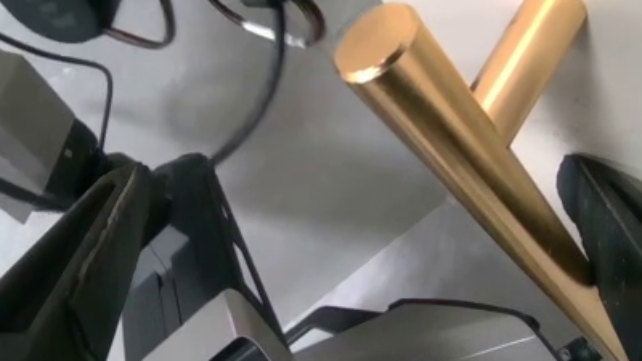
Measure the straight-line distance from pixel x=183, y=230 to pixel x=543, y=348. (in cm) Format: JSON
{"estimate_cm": 41.4}
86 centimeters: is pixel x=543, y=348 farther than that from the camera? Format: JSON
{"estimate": false}
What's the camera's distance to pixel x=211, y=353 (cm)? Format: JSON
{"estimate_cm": 41.7}
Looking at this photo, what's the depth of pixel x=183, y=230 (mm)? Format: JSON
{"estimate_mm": 505}
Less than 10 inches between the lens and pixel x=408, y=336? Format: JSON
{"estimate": false}
